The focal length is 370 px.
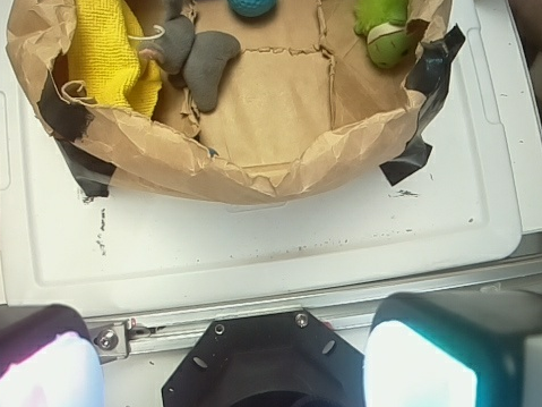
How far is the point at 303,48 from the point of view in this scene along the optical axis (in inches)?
11.86

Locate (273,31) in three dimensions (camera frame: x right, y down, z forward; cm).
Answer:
(0.3, -13.9, 30.0)

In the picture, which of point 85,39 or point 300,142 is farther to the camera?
point 300,142

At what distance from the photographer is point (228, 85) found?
292mm

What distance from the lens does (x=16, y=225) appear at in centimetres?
26.6

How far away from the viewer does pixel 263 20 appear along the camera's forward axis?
0.983 feet

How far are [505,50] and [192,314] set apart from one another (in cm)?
33.9

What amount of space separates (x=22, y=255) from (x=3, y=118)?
11.3cm

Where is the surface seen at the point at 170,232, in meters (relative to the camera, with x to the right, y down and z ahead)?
(-0.076, 0.023, 0.279)

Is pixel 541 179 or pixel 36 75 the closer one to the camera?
pixel 36 75

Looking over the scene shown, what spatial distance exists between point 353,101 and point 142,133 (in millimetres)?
185

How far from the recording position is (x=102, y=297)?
270 mm

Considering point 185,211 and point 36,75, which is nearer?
point 36,75

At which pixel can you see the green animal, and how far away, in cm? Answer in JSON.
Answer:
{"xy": [384, 11], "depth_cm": 27.8}

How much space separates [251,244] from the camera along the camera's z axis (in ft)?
0.94

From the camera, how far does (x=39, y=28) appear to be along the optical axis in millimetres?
179

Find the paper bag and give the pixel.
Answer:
[248, 161]

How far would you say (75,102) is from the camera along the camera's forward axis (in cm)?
17.0
